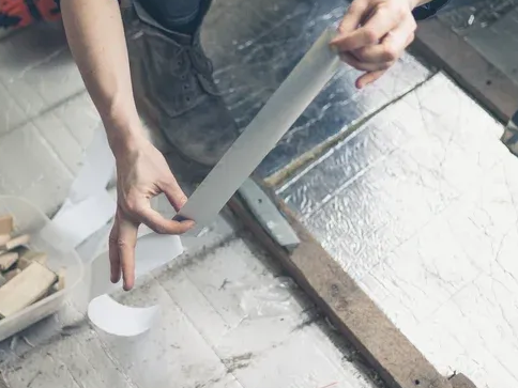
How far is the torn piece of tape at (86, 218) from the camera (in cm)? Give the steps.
Endpoints: (57, 237), (113, 192)
Physical span: about 14.0 cm
Span in the image = sqrt((113 - 57)^2 + (237 - 192)^2) = 72 px
Focal length: about 950 px
Distance from the camera = focal length * physical span / span in the image = 950 * 14.0 / 72 = 184.7 cm
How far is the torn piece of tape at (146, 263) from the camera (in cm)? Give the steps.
Endpoints: (142, 235), (141, 333)
Physical span: about 18.4 cm
Span in the image = sqrt((142 - 141)^2 + (333 - 235)^2) = 98 px
Distance from the camera = focal length * physical span / span in the image = 950 * 18.4 / 98 = 178.4 cm
